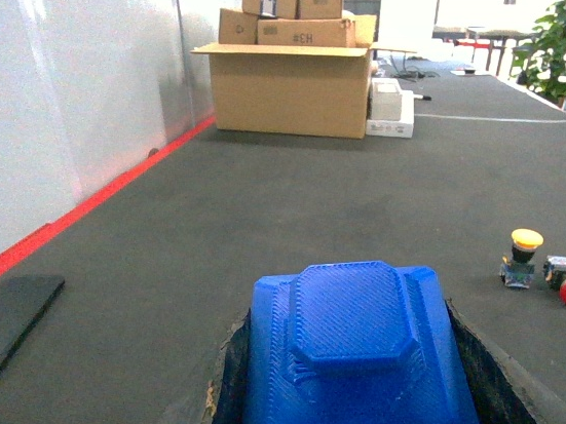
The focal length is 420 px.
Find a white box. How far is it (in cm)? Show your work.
Location: (385, 88)
Edges: (370, 98), (401, 99)
Apparent span = sqrt((401 - 370)^2 + (99 - 98)^2) = 31 px
Actual span: about 8.9 cm
Distance from the camera = focal length * actual span / apparent span = 420 * 8.9 / 31 = 120.6 cm
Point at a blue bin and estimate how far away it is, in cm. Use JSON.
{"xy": [357, 388], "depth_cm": 7.2}
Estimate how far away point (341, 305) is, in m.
0.081
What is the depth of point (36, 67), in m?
0.723
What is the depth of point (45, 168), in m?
0.762
